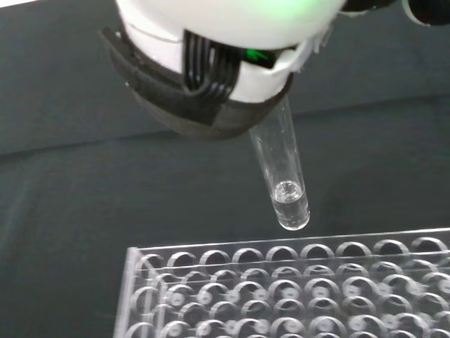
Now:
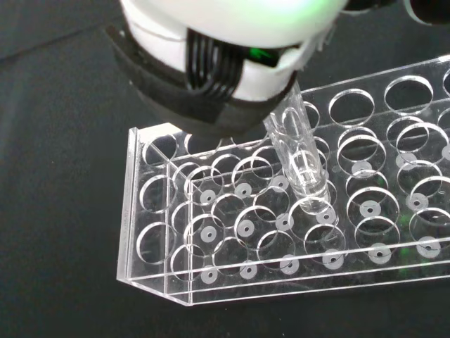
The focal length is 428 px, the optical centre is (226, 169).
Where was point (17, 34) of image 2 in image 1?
[31, 137]
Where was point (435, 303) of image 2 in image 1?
out of view
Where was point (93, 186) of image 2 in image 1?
[83, 278]
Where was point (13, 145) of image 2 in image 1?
[16, 233]
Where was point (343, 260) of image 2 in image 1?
out of view
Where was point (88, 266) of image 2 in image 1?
out of view
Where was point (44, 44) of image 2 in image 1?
[54, 150]
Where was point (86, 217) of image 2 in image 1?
[75, 304]
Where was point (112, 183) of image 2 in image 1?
[100, 278]
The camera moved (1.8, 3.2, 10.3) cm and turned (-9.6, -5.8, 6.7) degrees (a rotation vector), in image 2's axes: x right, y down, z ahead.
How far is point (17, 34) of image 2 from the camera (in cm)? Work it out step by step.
Same point in image 1: (31, 137)
Lens distortion: small
Without the rotation = (31, 137) rotated by (9.6, 5.8, -6.7) degrees = (71, 87)
Disparity in x = 71 - 17 = 54 px
Pixels from centre = 71 - 226 = -155 px
Depth = (focal length * move right - pixels from centre * move ahead) / disparity = (428 * 1.8 - (-155) * 10.3) / 54 = (770.4 - (-1596.5)) / 54 = 2366.9 / 54 = 43.8 cm
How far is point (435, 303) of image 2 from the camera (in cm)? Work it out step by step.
Same point in image 1: out of view, so can't triangulate
Estimated depth ≈ 21.4 cm
